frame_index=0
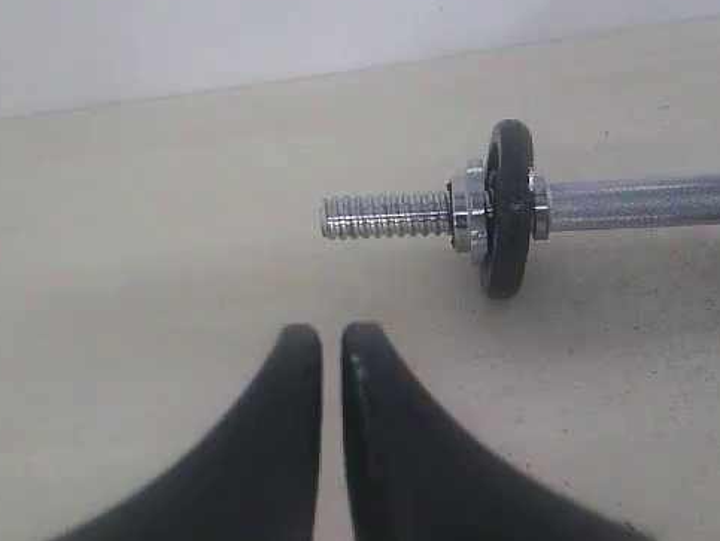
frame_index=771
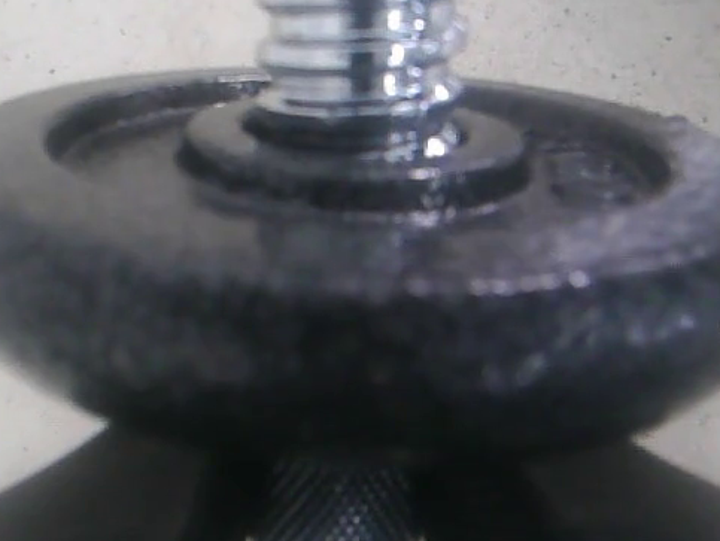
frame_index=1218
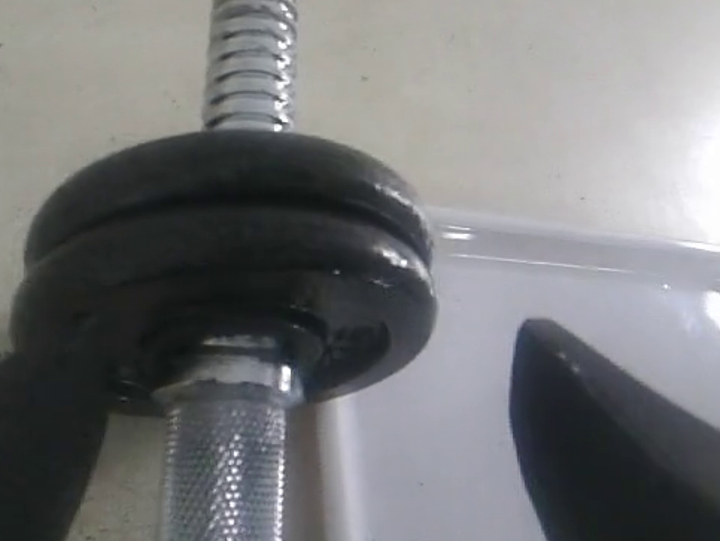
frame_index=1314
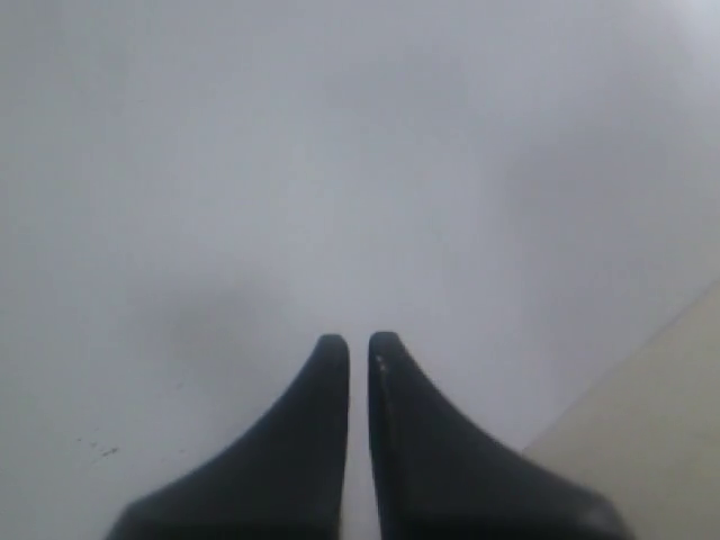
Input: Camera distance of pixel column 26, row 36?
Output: 0.208 metres, roughly.
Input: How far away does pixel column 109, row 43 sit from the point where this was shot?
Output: 0.214 metres, roughly.
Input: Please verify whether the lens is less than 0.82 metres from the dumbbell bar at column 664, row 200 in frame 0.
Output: Yes
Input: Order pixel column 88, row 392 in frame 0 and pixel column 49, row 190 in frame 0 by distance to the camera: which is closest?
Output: Pixel column 88, row 392 in frame 0, it seems.
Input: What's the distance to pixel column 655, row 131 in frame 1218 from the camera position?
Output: 0.354 metres.
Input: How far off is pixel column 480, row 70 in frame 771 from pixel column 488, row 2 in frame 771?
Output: Best guess: 0.018 metres.
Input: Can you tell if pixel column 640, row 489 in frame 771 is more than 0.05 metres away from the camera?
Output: Yes
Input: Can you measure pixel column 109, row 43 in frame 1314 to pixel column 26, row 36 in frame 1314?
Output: I get 0.029 metres.
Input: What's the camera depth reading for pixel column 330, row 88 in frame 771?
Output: That's 0.090 metres.
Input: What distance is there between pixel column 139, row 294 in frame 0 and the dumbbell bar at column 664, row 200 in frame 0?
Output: Close to 0.295 metres.
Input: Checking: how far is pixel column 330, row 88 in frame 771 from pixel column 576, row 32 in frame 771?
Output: roughly 0.112 metres
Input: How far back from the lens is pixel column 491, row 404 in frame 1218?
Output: The depth is 0.254 metres.
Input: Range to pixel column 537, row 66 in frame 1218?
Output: Close to 0.330 metres.
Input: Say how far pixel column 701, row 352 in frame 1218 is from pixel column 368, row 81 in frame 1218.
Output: It's about 0.176 metres.
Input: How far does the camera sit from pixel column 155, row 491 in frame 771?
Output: About 0.066 metres.
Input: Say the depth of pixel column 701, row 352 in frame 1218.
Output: It's roughly 0.314 metres from the lens.
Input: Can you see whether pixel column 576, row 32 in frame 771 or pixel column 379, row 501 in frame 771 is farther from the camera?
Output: Pixel column 576, row 32 in frame 771.
